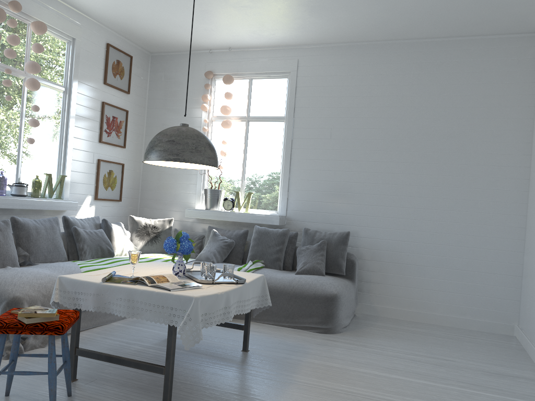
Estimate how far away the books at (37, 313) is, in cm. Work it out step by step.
Edges: (17, 313), (56, 313)
True size ≈ 22.6 cm
Size in pixels = 56 - 17 = 39 px
Focal length ≈ 460 px
Distance = focal length · true size / size in pixels = 460 · 22.6 / 39 = 266.6 cm
